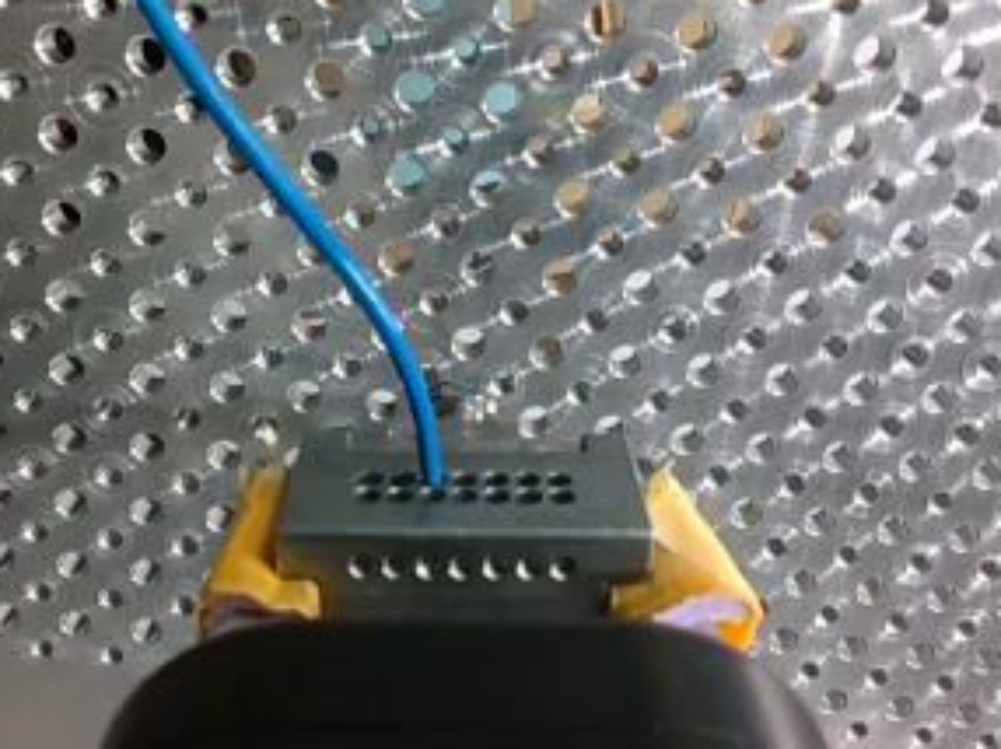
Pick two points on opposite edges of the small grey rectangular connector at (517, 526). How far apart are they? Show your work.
True span ~ 4.4 cm
Edges: (281, 524), (649, 528)
Span in pixels = sqrt((649 - 281)**2 + (528 - 524)**2) = 368 px
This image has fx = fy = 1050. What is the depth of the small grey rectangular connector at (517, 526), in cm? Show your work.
Distance from the camera = focal length * true span / span in pixels = 1050 * 4.4 / 368 = 12.6 cm
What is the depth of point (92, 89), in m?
0.241
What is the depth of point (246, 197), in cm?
25.0
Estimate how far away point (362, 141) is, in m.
0.245
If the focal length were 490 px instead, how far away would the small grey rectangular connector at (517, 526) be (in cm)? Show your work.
Distance from the camera = focal length * true span / span in pixels = 490 * 4.4 / 368 = 5.9 cm
